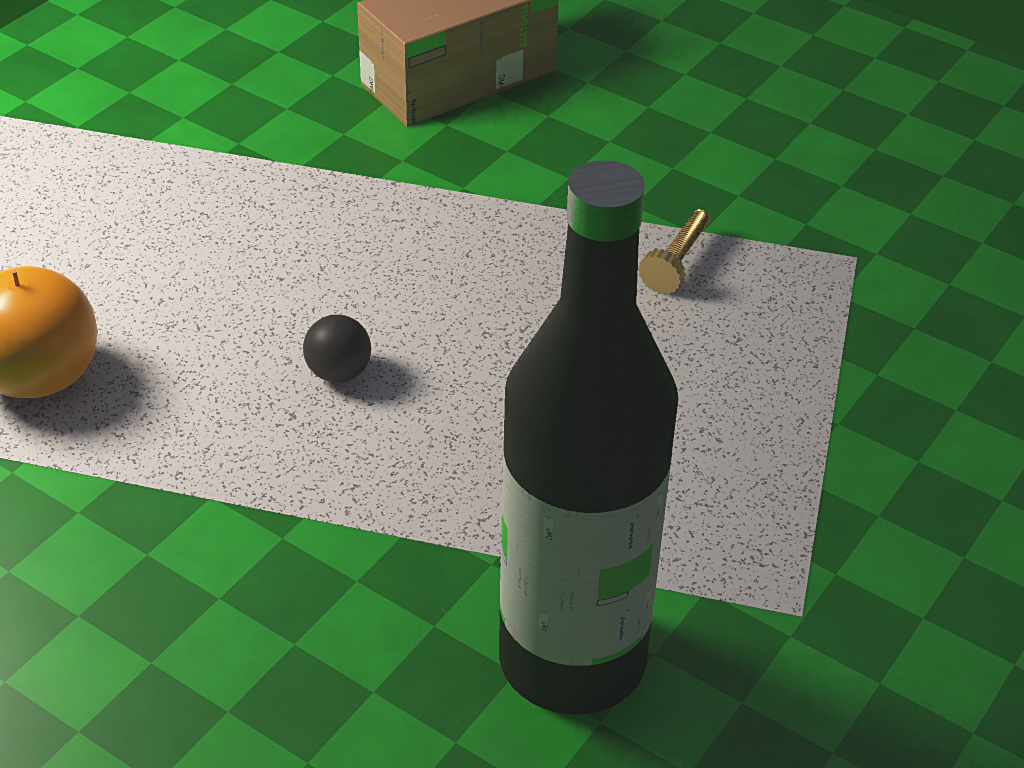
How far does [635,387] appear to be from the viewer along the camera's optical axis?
28.75 inches

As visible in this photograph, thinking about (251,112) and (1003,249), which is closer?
(1003,249)

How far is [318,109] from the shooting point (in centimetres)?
122.9

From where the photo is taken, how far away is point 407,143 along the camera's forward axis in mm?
1202

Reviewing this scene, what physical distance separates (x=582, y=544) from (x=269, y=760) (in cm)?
19.7

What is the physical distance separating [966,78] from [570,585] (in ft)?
2.125

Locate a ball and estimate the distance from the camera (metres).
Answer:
(337,348), 1.003 metres

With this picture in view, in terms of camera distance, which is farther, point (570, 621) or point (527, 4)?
point (527, 4)

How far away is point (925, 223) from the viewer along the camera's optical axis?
1.150 m

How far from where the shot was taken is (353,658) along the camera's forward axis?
2.910 ft

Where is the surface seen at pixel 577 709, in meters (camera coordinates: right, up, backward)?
(0.032, -0.161, -0.862)

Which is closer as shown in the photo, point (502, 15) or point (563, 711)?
point (563, 711)

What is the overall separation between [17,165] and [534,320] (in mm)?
378

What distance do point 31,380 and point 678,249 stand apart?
40.1 cm

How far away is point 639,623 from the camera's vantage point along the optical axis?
0.836 meters

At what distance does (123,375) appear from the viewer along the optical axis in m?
1.031

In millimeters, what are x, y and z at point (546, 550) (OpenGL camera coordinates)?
(16, -75, -785)

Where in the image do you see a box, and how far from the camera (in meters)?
[452,51], 1.197 meters

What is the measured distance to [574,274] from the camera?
0.702 m
